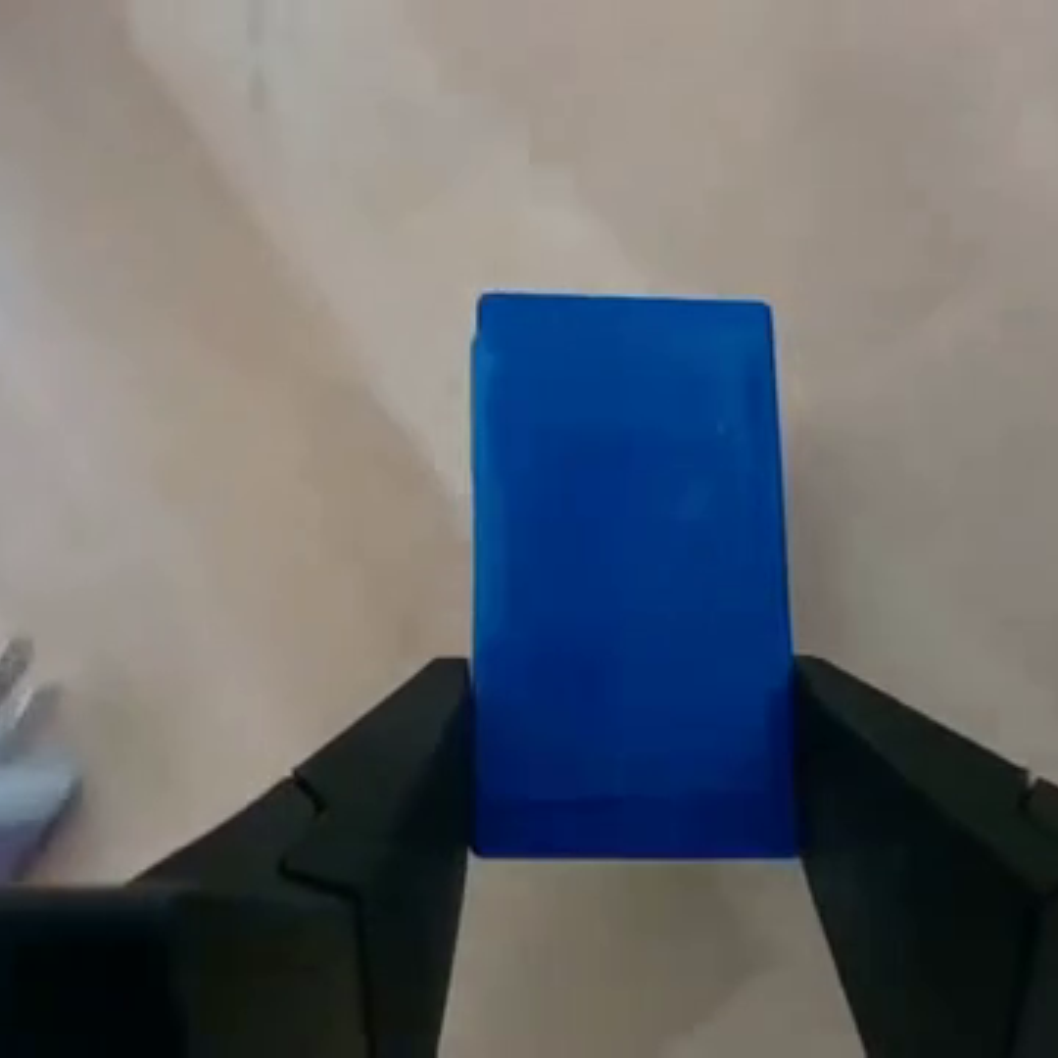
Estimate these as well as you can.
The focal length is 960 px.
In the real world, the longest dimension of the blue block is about 6.1 cm.
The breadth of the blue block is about 3.3 cm.
